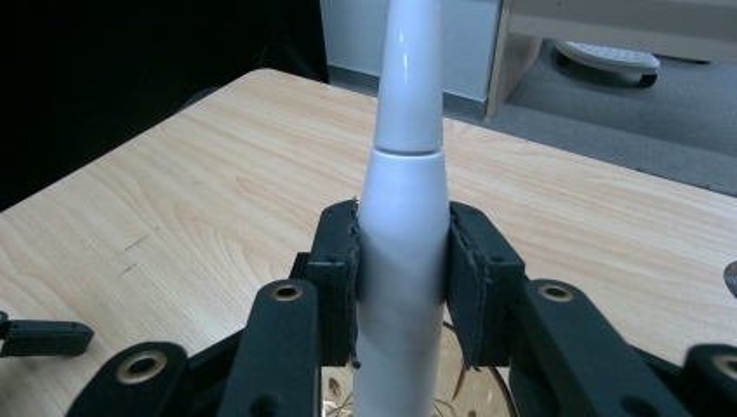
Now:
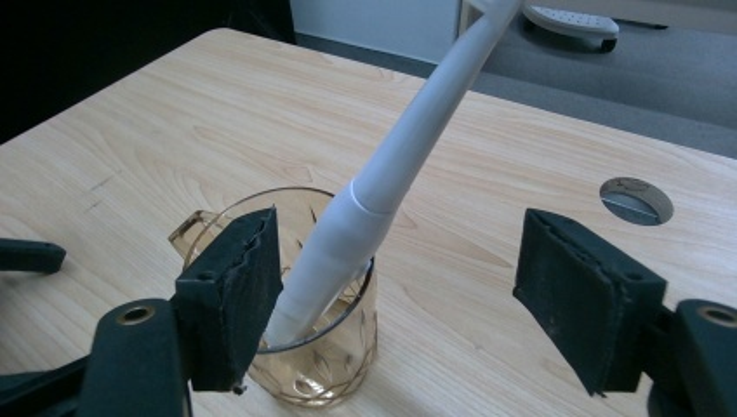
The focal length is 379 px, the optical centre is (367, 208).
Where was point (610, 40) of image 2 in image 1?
[651, 75]
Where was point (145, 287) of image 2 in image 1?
hidden
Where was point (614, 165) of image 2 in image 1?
[731, 242]
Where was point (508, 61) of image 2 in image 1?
[541, 95]
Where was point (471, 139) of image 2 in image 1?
[552, 204]
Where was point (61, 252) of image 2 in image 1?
[89, 333]
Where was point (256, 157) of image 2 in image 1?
[306, 217]
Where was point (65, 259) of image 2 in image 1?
[92, 340]
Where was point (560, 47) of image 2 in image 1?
[596, 82]
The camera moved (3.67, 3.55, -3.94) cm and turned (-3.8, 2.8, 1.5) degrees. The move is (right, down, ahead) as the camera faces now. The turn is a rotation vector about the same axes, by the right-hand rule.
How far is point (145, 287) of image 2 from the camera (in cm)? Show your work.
Match in image 1: hidden, so can't triangulate
Depth by eye: about 26.2 cm
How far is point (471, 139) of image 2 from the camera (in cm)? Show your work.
Match in image 1: (552, 204)
Lens distortion: small
Corrected for the turn = (552, 204) rotated by (3.8, -2.8, -1.5) degrees = (530, 175)
Disparity in x = 530 - 471 = 59 px
Pixels from centre = 530 - 367 = 163 px
Depth = (focal length * move right - pixels from centre * move ahead) / disparity = (379 * 3.67 - 163 * (-3.94)) / 59 = (1390.93 - (-642.22)) / 59 = 2033.15 / 59 = 34.5 cm
